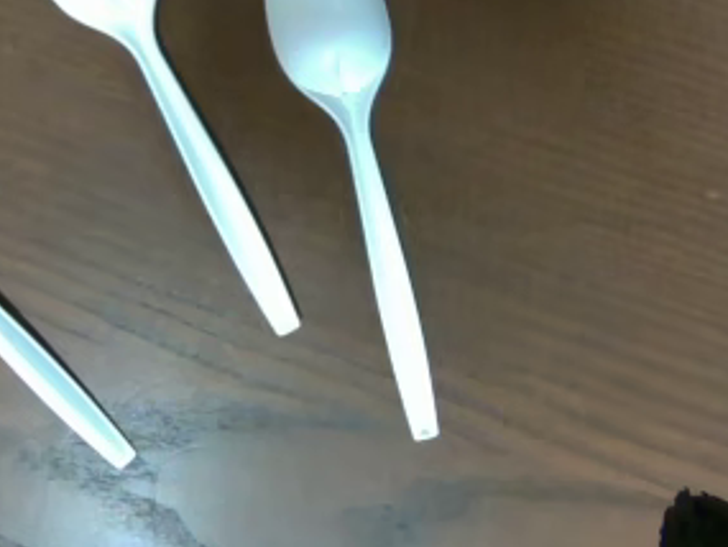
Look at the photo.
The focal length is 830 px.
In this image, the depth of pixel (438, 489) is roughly 10.8 in.
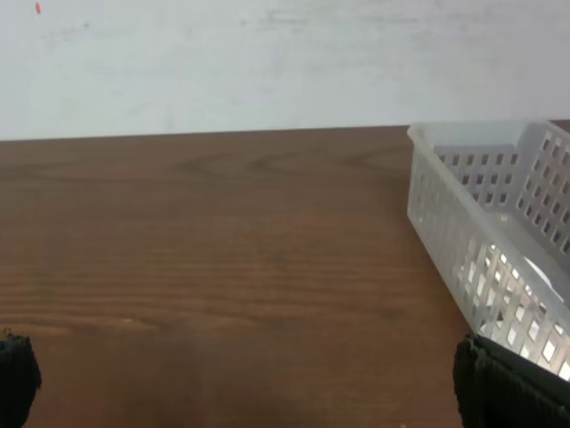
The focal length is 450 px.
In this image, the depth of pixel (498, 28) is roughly 22.7 in.
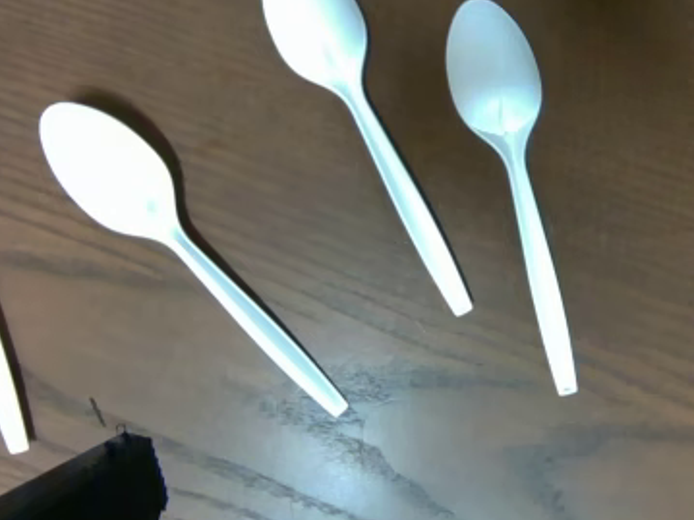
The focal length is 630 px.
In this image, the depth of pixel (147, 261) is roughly 11.0 in.
